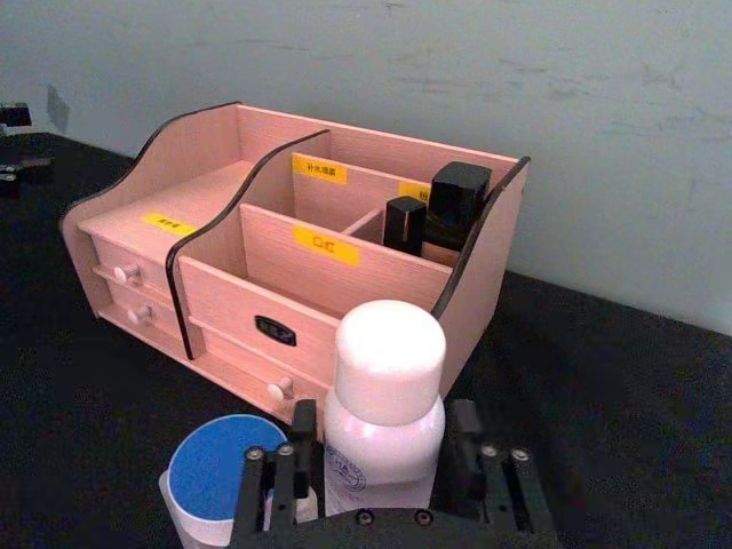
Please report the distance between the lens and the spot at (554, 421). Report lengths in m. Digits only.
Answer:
0.290
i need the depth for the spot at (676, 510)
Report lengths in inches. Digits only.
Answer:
9.6
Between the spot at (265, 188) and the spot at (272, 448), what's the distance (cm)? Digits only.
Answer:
19.2
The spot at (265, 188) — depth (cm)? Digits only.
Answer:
33.1
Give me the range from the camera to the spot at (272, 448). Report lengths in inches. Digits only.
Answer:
8.2
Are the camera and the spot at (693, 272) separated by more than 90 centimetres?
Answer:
no
